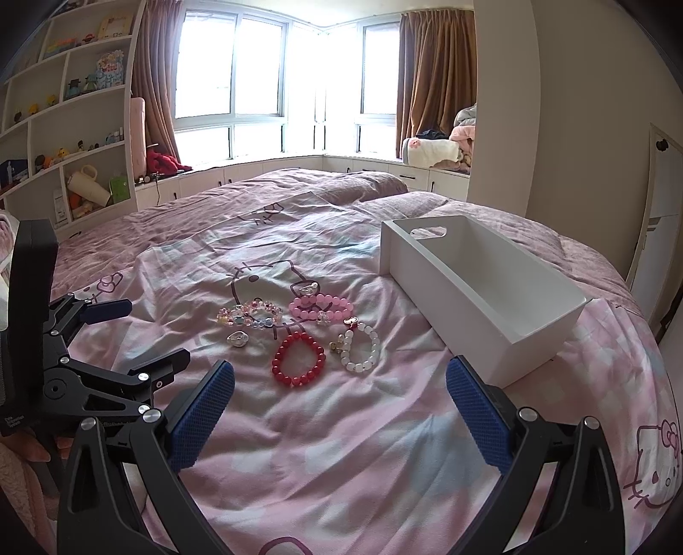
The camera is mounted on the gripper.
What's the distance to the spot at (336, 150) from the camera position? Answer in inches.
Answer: 114.5
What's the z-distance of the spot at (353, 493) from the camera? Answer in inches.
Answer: 6.4
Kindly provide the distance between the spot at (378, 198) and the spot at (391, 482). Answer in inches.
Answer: 35.0
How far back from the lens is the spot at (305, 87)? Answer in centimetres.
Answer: 244.9
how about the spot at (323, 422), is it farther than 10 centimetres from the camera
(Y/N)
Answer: Y.
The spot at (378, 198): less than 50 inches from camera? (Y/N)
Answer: Y.
